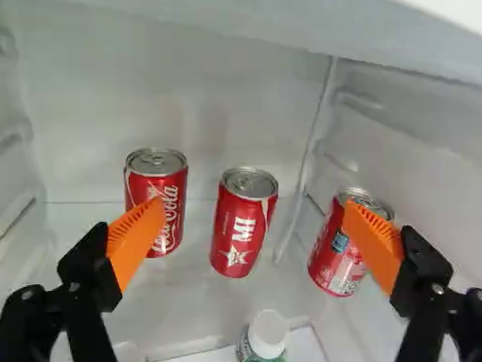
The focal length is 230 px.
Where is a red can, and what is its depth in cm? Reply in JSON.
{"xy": [246, 190], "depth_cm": 20.3}
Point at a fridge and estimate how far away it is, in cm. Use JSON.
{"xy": [440, 109], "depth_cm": 20.2}
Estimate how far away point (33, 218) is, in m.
0.262
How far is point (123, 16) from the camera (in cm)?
23.1
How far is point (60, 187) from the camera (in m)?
0.284
